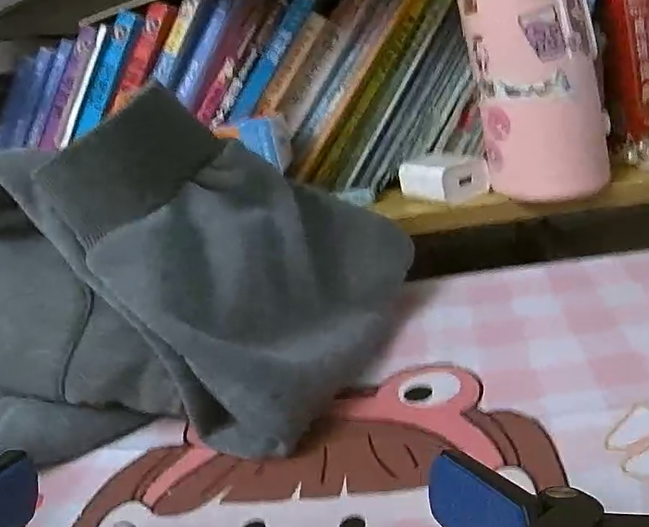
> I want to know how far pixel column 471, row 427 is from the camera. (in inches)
The depth is 9.6 inches.
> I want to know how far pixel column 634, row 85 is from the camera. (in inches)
The depth is 16.2 inches.
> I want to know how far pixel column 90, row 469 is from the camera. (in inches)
The depth is 10.4 inches.
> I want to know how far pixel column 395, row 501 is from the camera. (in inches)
The depth is 8.3 inches.
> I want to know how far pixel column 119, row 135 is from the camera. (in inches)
The depth is 10.7 inches.
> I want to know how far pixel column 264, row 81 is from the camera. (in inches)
The depth is 18.1 inches.
